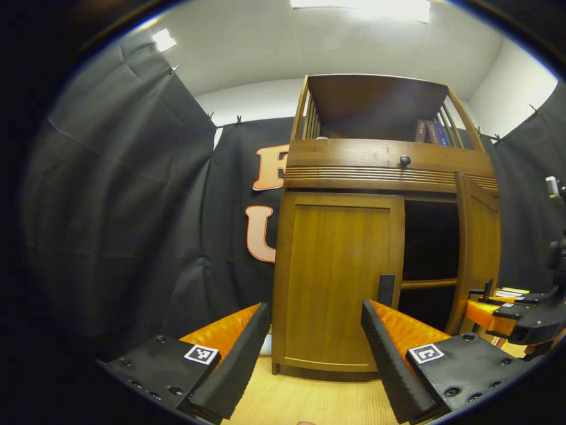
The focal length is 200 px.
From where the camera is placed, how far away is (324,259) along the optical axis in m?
0.402

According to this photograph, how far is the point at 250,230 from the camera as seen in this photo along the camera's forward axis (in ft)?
3.440

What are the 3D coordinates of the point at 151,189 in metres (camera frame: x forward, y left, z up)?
(0.790, 0.639, 0.126)

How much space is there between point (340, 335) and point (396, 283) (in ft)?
0.614

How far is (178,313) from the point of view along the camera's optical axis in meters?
0.806

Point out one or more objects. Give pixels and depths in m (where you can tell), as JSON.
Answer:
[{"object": "shoe cabinet", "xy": [349, 262], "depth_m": 0.384}, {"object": "light wooden table", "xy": [312, 403]}]

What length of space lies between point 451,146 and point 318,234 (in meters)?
0.660

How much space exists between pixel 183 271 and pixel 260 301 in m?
0.461

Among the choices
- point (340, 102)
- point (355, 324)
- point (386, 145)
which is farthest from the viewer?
point (340, 102)

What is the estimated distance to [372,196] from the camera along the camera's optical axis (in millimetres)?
394

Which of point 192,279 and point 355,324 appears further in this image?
point 192,279

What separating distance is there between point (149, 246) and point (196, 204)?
0.406m

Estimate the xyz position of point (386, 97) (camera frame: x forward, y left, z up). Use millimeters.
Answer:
(627, -418, 574)

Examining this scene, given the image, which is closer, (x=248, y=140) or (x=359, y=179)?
(x=359, y=179)

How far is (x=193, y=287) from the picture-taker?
3.062 feet

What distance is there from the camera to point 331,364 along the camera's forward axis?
329mm

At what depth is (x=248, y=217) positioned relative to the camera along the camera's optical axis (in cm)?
106.9

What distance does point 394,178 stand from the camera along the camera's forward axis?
38.0cm
